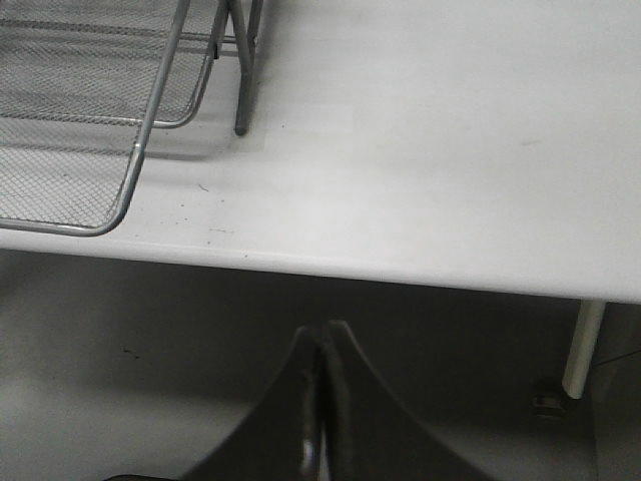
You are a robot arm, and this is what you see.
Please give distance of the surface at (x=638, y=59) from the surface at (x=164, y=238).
44.2 cm
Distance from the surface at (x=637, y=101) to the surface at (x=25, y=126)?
53.5 cm
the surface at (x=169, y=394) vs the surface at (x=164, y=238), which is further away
The surface at (x=169, y=394)
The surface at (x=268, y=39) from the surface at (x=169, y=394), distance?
86.0 cm
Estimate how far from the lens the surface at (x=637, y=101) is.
42.7 cm
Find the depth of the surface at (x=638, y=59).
44.5 cm
